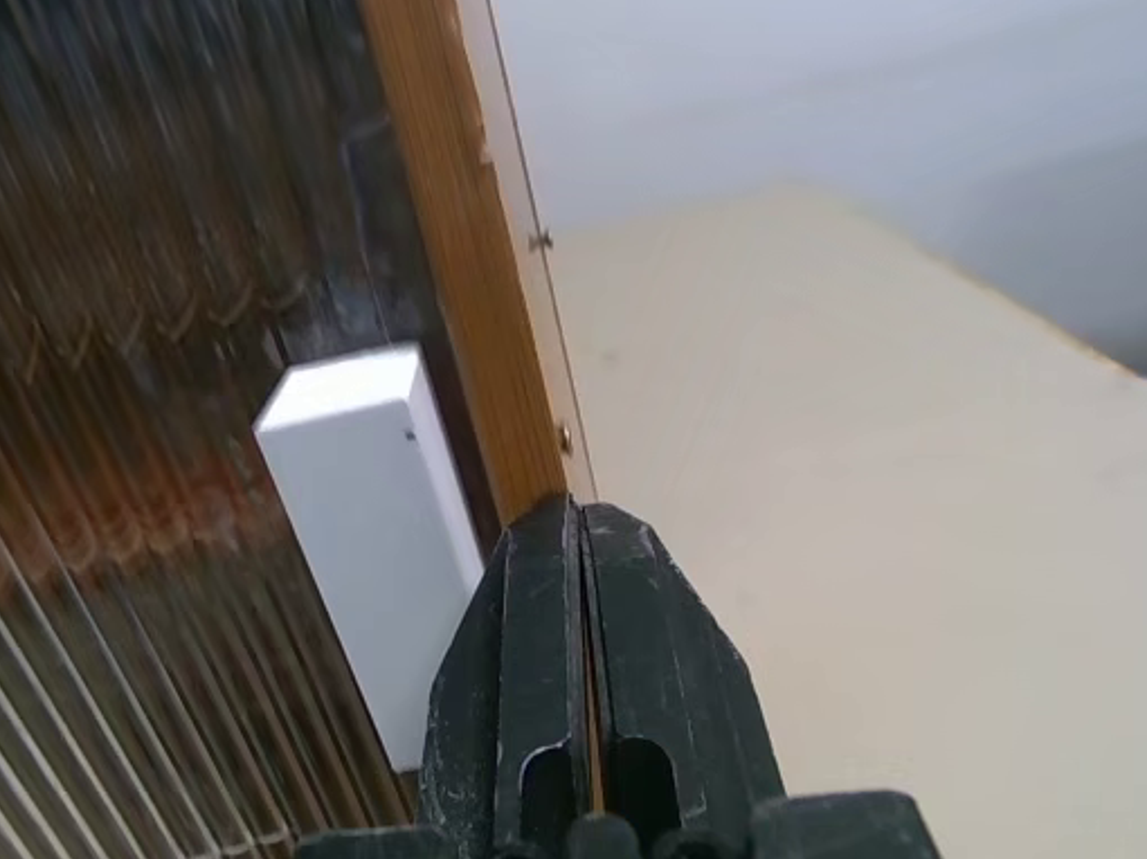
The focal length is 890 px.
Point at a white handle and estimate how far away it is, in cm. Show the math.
Pixel: (367, 520)
Edge pixels: (316, 580), (475, 531)
Size in the image = √((475 - 316)² + (580 - 531)²) = 166 px
True size ≈ 2.0 cm
Distance from the camera = focal length × true size / size in the image = 890 × 2.0 / 166 = 10.7 cm
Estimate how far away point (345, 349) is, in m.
0.113
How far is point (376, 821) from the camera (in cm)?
14.4
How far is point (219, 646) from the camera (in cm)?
13.6
